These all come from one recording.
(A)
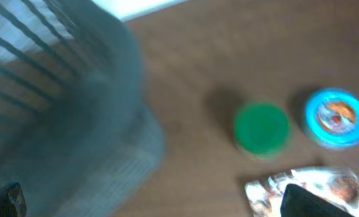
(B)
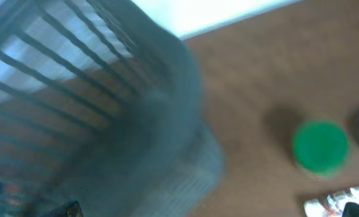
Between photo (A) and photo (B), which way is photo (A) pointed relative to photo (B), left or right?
Right.
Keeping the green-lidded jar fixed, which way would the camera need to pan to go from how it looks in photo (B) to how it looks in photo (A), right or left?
Right.
